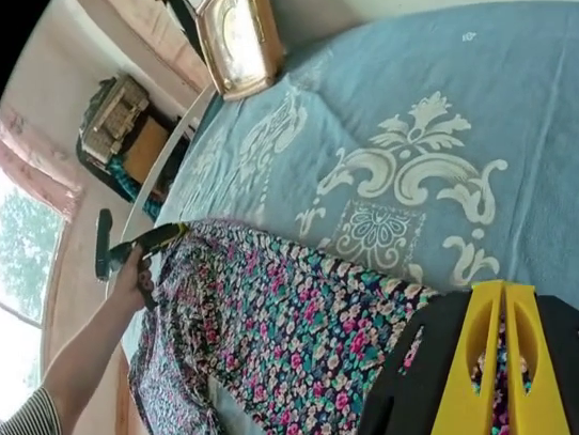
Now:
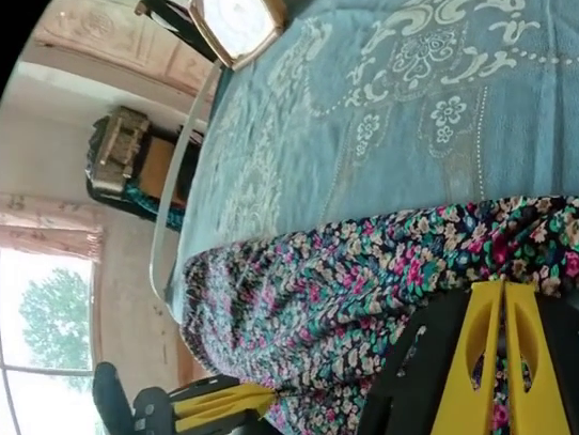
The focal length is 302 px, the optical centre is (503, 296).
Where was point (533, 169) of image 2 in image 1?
out of view
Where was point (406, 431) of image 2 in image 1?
on the gripper
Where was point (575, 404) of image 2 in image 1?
on the gripper
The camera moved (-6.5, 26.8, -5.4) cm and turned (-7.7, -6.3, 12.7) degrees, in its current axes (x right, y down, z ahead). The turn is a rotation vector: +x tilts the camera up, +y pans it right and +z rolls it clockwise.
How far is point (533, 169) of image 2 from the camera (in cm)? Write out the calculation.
Match in image 1: out of view, so can't triangulate
Depth by eye ≈ 23.1 cm
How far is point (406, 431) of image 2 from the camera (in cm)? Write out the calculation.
Match in image 1: it moves with the camera, so can't triangulate
Depth by eye ≈ 6.5 cm
